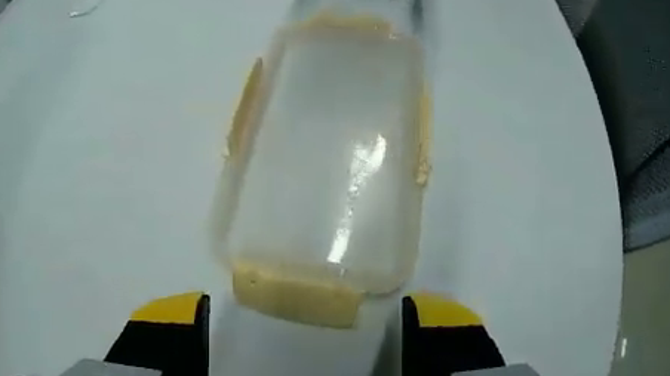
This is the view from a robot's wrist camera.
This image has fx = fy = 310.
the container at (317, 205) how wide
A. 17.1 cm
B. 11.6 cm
B
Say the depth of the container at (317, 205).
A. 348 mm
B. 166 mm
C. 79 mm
B
